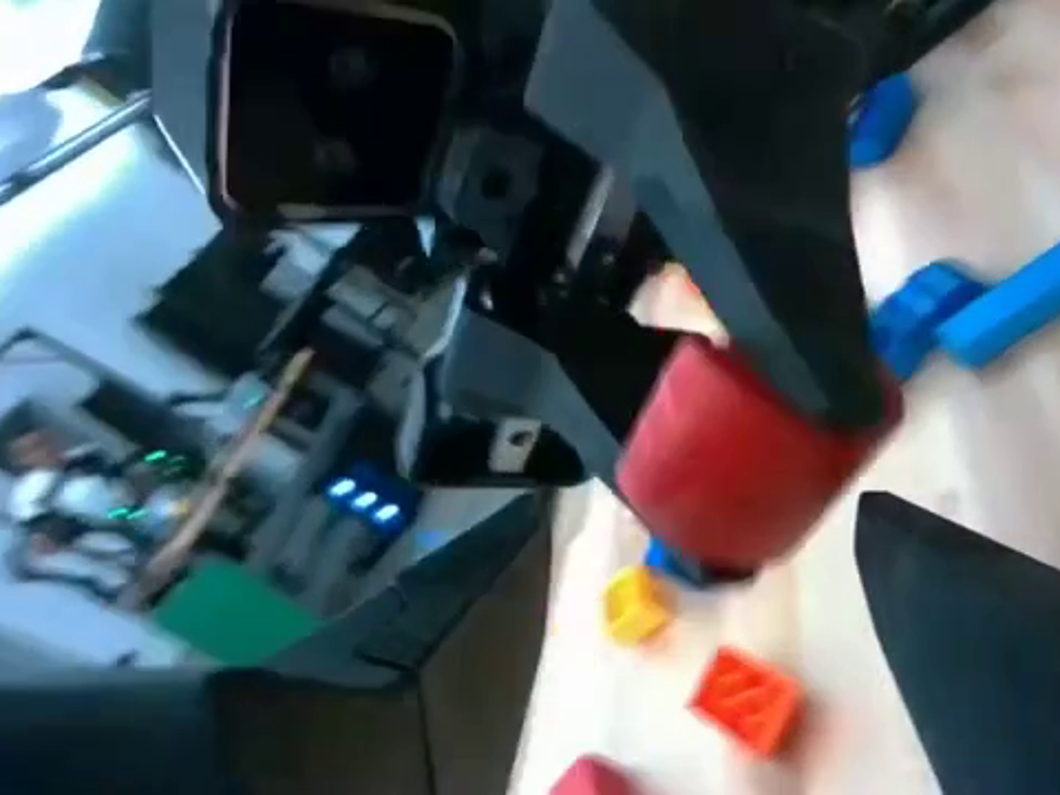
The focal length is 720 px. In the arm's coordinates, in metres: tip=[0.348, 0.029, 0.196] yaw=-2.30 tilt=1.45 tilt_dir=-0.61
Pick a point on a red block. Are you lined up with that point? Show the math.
Red block: at (734, 471)
Going straight down, the gripper lands at: (701, 529)
Offset right in the image ≈ 0.012 m
Offset up in the image ≈ -0.003 m
Image right, in the arm's axes = (cos(yaw), sin(yaw)) = (cos(-2.30), sin(-2.30)) = (-0.666, -0.746)
Image up, in the arm's axes = (-sin(yaw), cos(yaw)) = (0.746, -0.666)
Move = offset right × image right + offset up × image up = 0.012 × (-0.666, -0.746) + (-0.003) × (0.746, -0.666) = (-0.010, -0.007) m
Target = tip + move = (0.348, 0.029) + (-0.010, -0.007) = (0.338, 0.022) m
Distance to move = √((-0.010)² + (-0.007)²) = 0.012 m
Lined up (within 0.02 m)? 0.012 < 0.02, so yes
